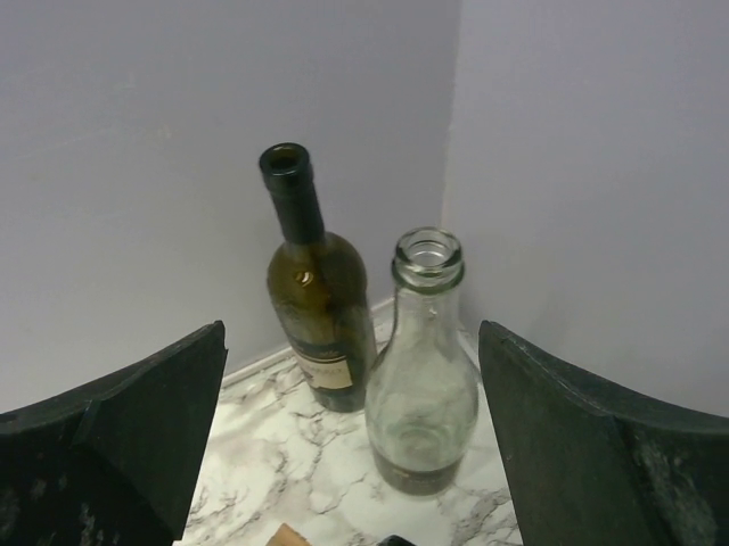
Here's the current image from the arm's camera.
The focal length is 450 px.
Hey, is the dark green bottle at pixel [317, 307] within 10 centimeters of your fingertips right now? No.
